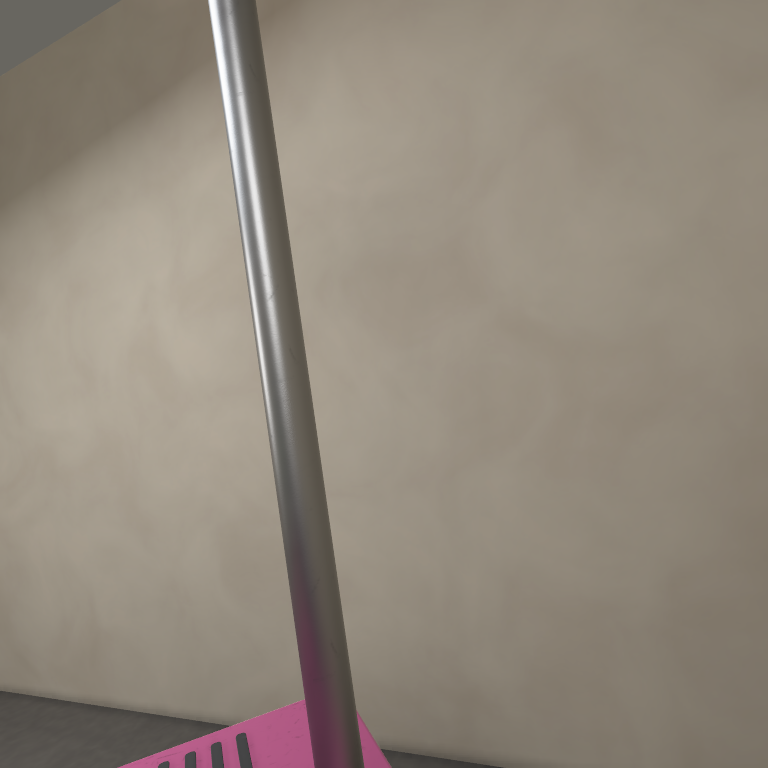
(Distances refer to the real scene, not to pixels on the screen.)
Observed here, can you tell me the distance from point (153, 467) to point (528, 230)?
143.7 cm

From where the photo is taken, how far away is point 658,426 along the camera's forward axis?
1142mm

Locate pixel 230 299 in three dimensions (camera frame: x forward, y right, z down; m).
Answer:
(1.603, -0.490, -0.270)

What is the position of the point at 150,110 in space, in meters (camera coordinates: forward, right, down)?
(1.713, -0.797, -0.934)

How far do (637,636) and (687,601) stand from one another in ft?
0.465

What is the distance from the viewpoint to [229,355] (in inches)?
63.43

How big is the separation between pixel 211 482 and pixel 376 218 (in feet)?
3.253

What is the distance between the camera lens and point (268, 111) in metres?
0.418

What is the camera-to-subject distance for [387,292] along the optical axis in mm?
1392

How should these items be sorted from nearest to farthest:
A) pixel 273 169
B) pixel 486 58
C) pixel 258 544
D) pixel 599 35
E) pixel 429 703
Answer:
pixel 273 169 → pixel 599 35 → pixel 486 58 → pixel 429 703 → pixel 258 544

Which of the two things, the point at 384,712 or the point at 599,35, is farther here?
the point at 384,712

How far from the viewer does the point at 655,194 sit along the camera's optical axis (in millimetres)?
1132

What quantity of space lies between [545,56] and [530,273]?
20.49 inches

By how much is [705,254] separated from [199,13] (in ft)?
5.483

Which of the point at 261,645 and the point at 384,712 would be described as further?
the point at 261,645

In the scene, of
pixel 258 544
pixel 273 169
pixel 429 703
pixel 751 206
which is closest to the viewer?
pixel 273 169

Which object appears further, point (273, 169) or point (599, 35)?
point (599, 35)

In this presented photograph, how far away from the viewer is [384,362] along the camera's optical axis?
1.401 meters

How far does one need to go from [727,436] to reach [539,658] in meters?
0.697

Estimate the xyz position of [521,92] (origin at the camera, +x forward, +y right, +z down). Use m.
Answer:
(1.238, 0.339, -0.719)

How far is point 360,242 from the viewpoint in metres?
1.420

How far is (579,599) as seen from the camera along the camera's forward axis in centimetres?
121.9

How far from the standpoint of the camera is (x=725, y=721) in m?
1.107
